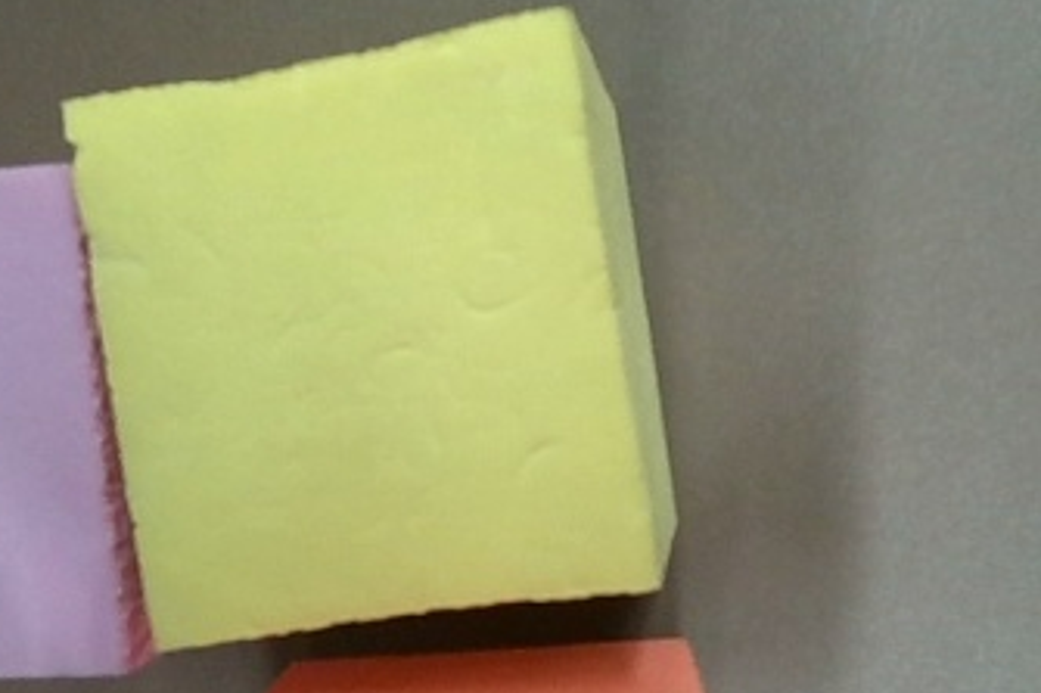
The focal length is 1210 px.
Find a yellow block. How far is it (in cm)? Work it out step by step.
Position in the image: (368, 262)
Edge pixels: (330, 59), (422, 611)
Apparent size = sqrt((422 - 330)^2 + (611 - 59)^2) = 560 px
Real size: about 6.1 cm
Distance = focal length * real size / apparent size = 1210 * 6.1 / 560 = 13.2 cm
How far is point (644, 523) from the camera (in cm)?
13.1
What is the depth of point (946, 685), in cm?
18.8
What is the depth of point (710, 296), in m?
0.185
